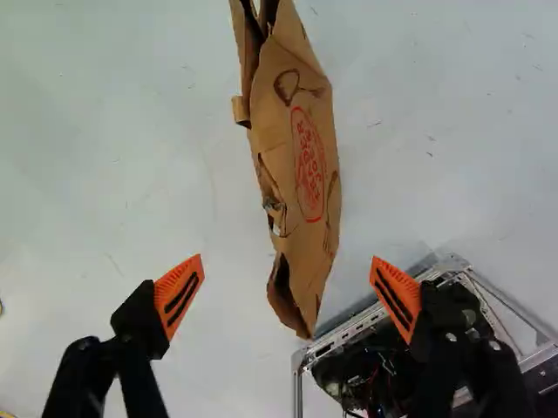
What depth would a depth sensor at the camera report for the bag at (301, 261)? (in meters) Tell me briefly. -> 0.281m, roughly.
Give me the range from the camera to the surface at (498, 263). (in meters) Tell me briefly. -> Around 0.583m.
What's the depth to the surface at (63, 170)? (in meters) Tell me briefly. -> Close to 0.532m.
